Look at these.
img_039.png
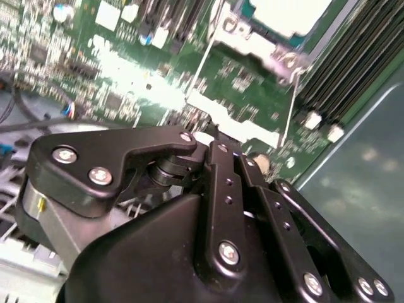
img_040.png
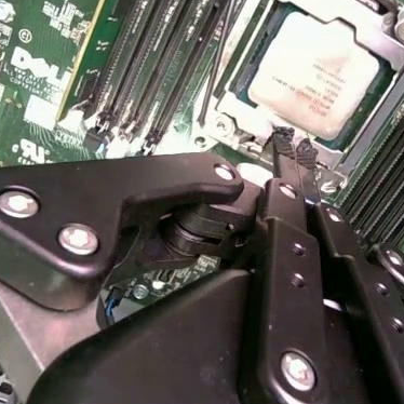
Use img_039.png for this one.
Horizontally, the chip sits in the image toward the left.
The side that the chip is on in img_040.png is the right.
